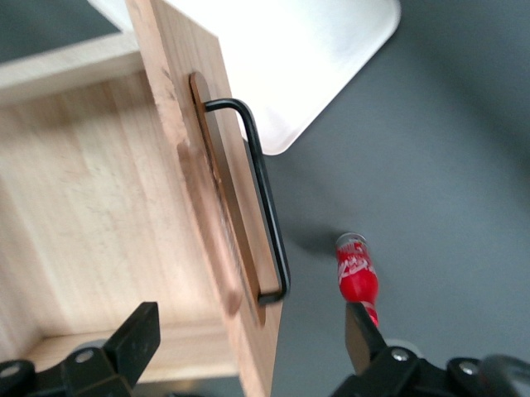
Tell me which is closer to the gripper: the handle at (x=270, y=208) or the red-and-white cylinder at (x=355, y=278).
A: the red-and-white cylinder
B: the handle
B
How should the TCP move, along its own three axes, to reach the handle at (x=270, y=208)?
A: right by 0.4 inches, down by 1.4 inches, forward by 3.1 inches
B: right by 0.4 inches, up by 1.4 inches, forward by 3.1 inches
B
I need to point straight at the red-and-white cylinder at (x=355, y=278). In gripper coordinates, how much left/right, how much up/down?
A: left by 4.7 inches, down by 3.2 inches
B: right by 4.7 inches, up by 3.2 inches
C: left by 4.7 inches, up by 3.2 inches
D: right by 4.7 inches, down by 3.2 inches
D
